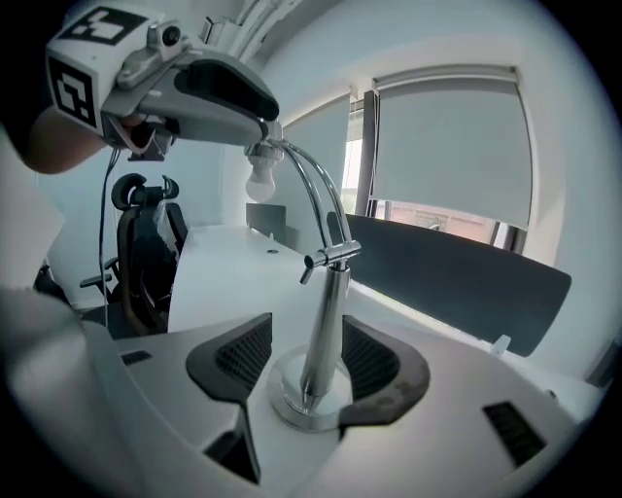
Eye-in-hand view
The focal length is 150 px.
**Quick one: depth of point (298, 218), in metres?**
1.039 metres.

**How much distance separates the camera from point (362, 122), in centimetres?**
64.4 centimetres.

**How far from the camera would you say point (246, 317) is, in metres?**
0.334 metres.

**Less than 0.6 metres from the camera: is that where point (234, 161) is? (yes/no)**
No.

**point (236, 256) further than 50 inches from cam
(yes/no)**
No.

